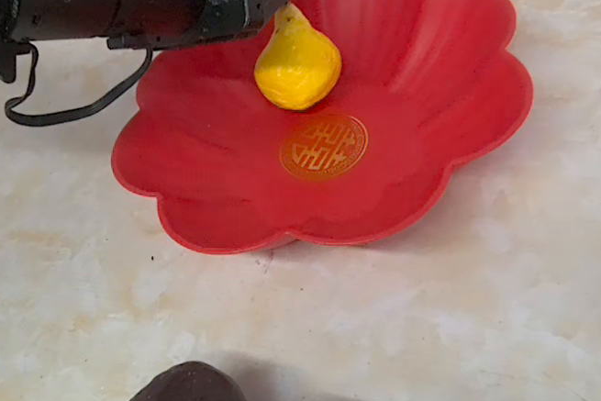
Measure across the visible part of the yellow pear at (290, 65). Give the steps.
Physical span: about 5.4 cm
Edges: (263, 94), (321, 33)
Span in pixels = sqrt((321 - 263)^2 + (94 - 33)^2) = 84 px
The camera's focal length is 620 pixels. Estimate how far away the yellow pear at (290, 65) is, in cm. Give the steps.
Distance = focal length * physical span / span in pixels = 620 * 5.4 / 84 = 39.9 cm
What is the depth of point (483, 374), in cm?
29.1
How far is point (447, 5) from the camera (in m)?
0.40
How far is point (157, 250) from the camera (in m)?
0.40
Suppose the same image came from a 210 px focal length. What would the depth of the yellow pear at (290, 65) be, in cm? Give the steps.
Distance = focal length * physical span / span in pixels = 210 * 5.4 / 84 = 13.5 cm
